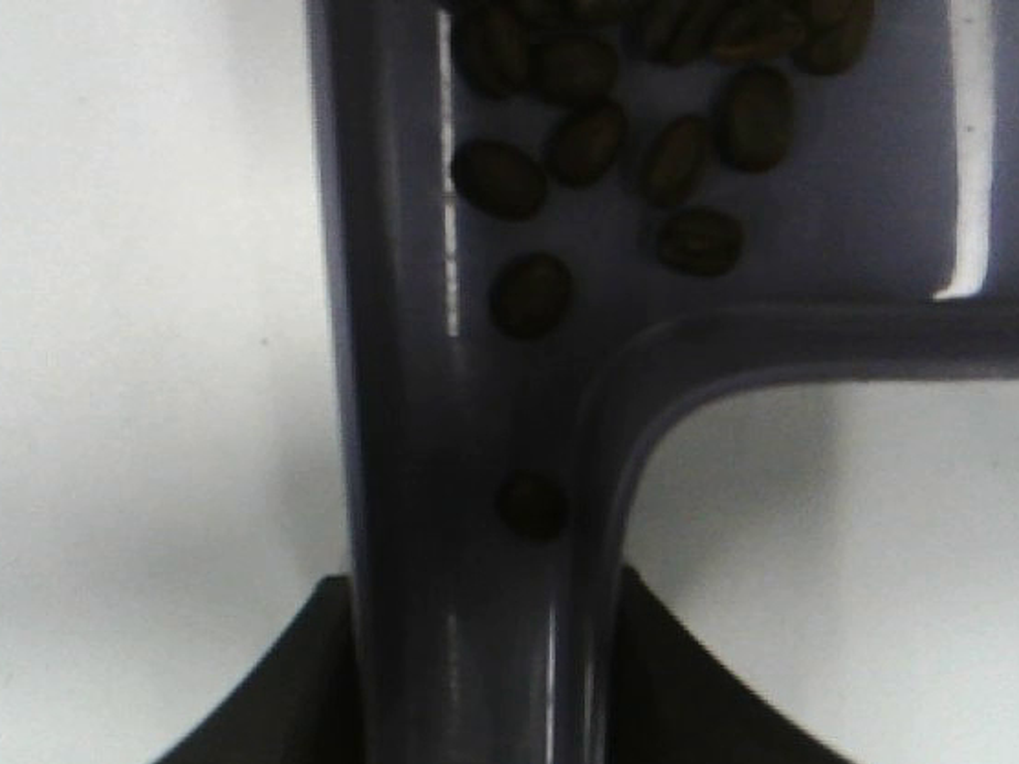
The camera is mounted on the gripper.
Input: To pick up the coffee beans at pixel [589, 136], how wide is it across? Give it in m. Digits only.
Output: 0.01
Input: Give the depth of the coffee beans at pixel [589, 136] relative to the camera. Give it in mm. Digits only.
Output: 116
